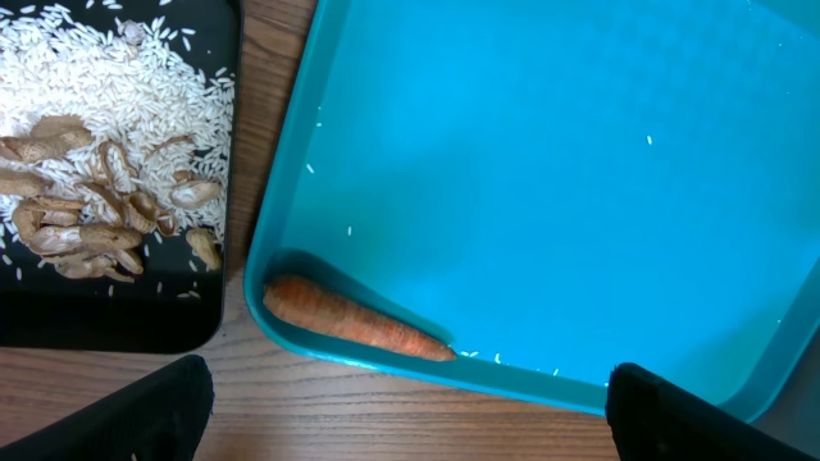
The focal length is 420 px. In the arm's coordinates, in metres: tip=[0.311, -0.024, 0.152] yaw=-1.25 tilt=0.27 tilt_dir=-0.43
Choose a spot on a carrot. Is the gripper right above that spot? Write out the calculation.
Carrot: at (352, 319)
Going straight down, the gripper lands at: (359, 220)
Error right in the picture ~ -0.006 m
Error up in the picture ~ -0.053 m
Picture right, in the arm's axes = (cos(yaw), sin(yaw)) = (cos(-1.25), sin(-1.25)) = (0.315, -0.949)
Picture up, in the arm's axes = (-sin(yaw), cos(yaw)) = (0.949, 0.315)
Move = error right * picture right + error up * picture up = -0.006 * (0.315, -0.949) + (-0.053) * (0.949, 0.315) = (-0.052, -0.011) m
New position = tip + move = (0.311, -0.024) + (-0.052, -0.011) = (0.259, -0.035) m
Length of the move = sqrt((-0.052)**2 + (-0.011)**2) = 0.053 m
Lined up (within 0.02 m)? 0.053 >= 0.02, so no
